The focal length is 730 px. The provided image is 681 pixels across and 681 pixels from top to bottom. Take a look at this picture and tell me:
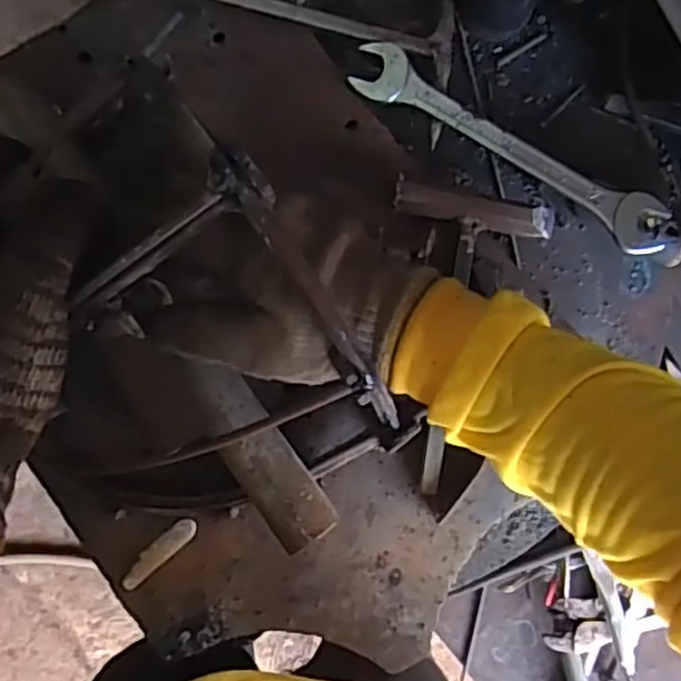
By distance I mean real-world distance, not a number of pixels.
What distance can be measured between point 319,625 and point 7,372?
21.9 centimetres

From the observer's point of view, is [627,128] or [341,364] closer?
[341,364]

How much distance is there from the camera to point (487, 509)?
0.42m

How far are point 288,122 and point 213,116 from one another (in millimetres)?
45

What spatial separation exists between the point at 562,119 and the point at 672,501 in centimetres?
27.1

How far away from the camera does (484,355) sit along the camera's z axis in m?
0.33

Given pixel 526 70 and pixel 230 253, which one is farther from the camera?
pixel 526 70

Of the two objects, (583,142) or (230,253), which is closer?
(230,253)

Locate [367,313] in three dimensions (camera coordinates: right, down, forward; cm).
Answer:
(1.6, -1.3, 34.8)

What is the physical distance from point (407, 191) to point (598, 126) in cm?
14.3

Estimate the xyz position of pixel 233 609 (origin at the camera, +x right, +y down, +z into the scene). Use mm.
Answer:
(-56, 150, 415)

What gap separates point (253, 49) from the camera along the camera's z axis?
454mm

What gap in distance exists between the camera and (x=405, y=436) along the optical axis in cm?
38.7

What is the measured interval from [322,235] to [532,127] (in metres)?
0.19

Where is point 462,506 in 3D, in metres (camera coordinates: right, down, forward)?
(0.073, 0.097, 0.416)

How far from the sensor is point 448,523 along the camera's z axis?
41.6 centimetres

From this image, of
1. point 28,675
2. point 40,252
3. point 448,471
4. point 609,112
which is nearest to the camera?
point 40,252

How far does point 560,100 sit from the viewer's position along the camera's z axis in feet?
1.50

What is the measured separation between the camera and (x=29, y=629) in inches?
49.45

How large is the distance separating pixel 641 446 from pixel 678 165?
25.6 centimetres

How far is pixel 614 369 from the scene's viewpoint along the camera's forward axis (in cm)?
31.5

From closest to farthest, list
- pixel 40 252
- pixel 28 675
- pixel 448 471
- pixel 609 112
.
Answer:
1. pixel 40 252
2. pixel 448 471
3. pixel 609 112
4. pixel 28 675

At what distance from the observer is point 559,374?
320 mm
